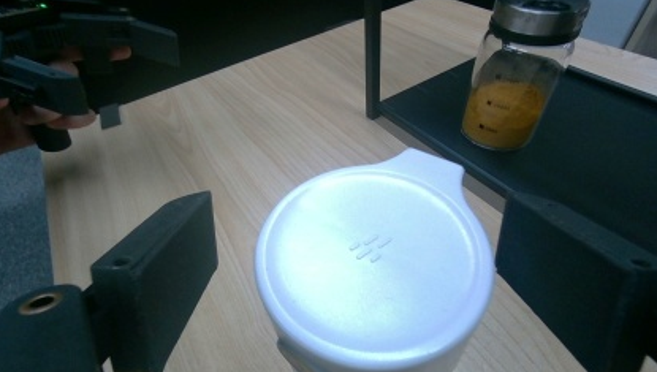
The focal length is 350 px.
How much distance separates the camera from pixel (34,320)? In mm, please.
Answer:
54 mm
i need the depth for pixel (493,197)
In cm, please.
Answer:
33.2 cm
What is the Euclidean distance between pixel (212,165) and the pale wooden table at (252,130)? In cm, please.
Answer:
7.7 cm
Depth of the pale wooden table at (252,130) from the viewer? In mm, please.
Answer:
459 mm
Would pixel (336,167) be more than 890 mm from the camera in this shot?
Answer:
No
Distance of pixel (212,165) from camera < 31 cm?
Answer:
No
